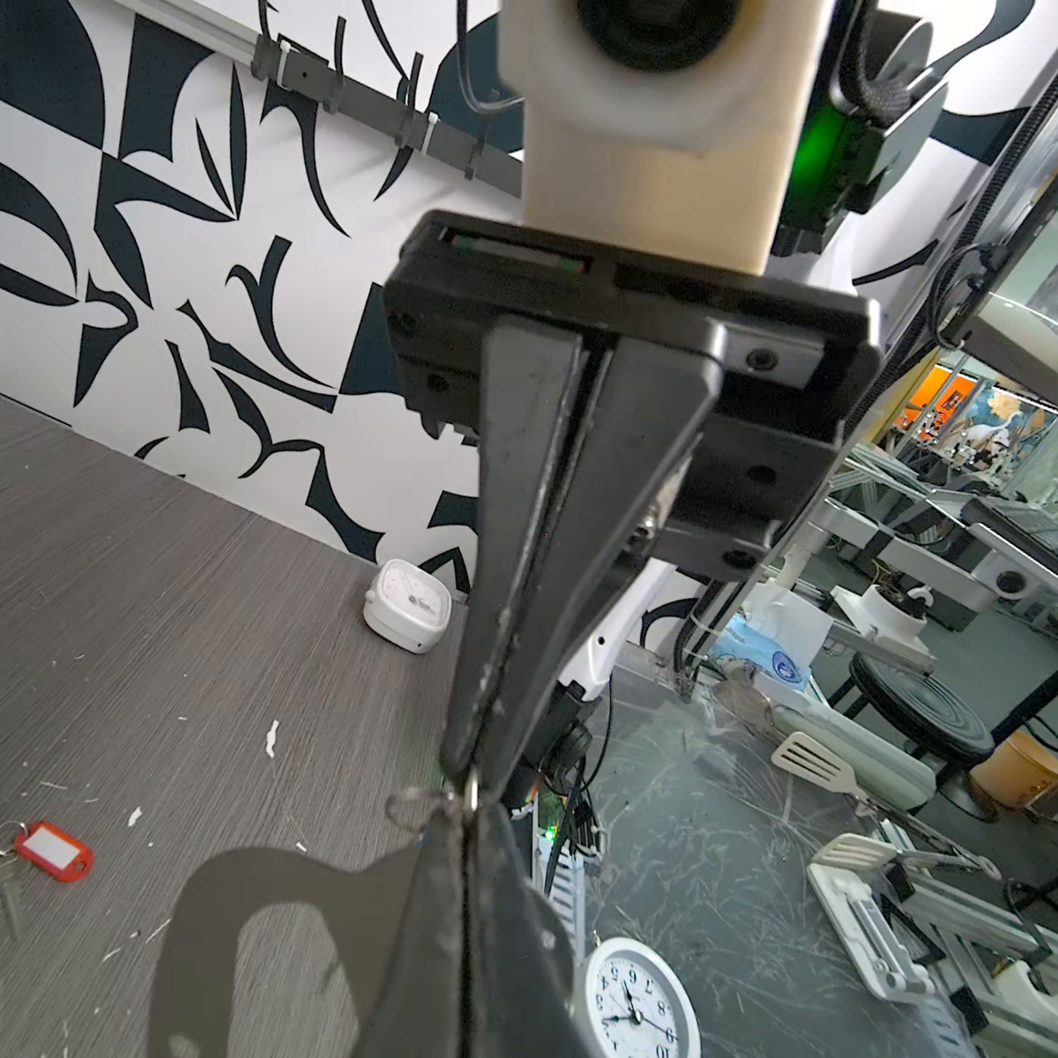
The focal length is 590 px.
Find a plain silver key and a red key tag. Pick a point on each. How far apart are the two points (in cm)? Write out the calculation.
Plain silver key: at (3, 872), depth ≈ 34.9 cm
Red key tag: at (49, 846), depth ≈ 36.7 cm
Gap in the image plane ≈ 1.6 cm
Depth gap = 36.7 - 34.9 = 1.8 cm
Straight-line distance = √(gap in the image plane² + depth gap²) = √(1.6² + 1.8²) = 2.4 cm
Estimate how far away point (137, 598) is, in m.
0.555
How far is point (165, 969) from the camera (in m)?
0.343
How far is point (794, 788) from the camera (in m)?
0.700
